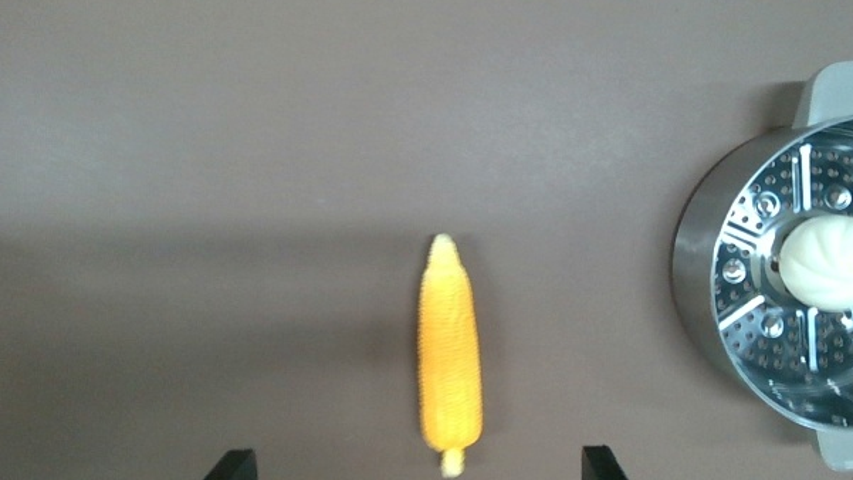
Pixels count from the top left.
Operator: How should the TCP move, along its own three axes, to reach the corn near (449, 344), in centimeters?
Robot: Right 0.7 cm, down 4.5 cm, forward 27.7 cm
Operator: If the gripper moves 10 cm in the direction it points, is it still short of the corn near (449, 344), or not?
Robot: Yes
